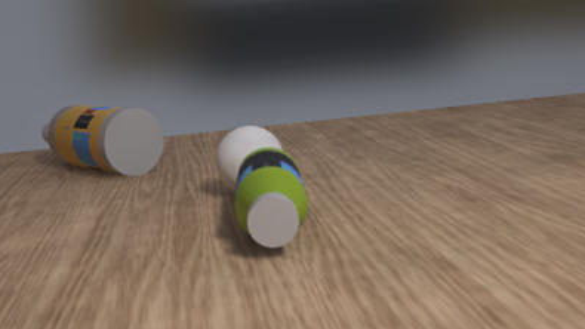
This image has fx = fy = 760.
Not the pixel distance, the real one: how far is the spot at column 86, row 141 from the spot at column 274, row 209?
15.0 in
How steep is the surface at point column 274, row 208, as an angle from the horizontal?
90°
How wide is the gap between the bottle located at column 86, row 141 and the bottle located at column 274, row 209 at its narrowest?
8.4 in
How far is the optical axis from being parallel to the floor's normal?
80°
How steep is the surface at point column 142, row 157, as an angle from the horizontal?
90°
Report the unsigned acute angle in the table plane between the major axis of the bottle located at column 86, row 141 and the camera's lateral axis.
48°
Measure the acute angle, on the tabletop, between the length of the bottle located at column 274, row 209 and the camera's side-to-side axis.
87°
